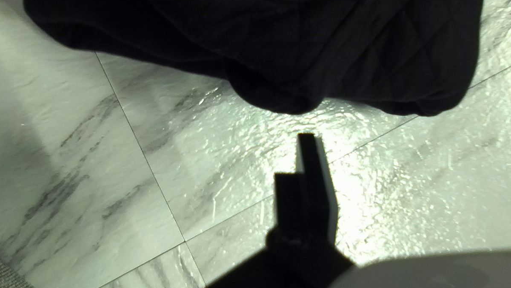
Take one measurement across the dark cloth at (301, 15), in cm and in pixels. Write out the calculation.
Actual span ≈ 23.0 cm
Edges: (29, 15), (480, 15)
Span in the image = 480 − 29 = 451 px
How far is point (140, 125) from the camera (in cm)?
26.0
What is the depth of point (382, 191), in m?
0.321
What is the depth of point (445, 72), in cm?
24.0
